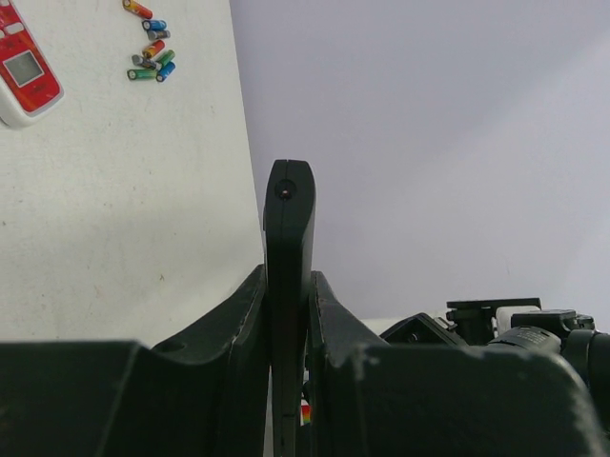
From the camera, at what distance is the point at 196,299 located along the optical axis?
1.610ft

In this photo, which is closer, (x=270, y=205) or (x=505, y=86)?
(x=270, y=205)

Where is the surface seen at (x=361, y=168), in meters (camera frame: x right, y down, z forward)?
(0.126, -0.137, 0.805)

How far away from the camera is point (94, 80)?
1.081 feet

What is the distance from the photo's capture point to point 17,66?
0.235 meters

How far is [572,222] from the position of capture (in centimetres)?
78.1

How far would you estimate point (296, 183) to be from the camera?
0.099 meters

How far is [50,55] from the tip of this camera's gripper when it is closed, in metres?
0.276

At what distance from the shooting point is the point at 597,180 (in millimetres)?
759

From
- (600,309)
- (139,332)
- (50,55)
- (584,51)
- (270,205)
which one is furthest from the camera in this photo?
(600,309)

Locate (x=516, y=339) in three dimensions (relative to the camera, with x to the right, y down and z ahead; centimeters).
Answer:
(15.2, 7.6, 26.6)

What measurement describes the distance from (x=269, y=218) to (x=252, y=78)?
782 mm

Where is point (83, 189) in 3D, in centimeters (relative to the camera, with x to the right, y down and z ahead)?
(-18.0, -3.5, 30.4)

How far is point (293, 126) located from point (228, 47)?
19.8 cm

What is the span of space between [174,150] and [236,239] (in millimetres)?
237

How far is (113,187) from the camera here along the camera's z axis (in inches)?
13.57

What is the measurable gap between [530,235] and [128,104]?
796 mm

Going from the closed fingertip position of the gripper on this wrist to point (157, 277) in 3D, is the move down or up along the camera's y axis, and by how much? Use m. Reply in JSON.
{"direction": "down", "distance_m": 0.031}

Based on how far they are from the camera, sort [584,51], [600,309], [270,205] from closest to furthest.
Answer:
[270,205] → [584,51] → [600,309]

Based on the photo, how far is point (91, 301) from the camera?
0.304m

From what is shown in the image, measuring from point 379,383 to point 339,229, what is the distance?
2.650 feet

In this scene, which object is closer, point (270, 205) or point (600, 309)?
point (270, 205)

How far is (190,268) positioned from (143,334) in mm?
126

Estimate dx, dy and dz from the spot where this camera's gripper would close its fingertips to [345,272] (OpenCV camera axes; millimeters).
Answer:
(101, 74, 705)

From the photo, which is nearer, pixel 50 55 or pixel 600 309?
pixel 50 55

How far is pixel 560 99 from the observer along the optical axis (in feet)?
2.408

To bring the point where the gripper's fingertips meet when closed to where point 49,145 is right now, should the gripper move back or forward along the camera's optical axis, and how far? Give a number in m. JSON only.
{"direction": "forward", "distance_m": 0.125}
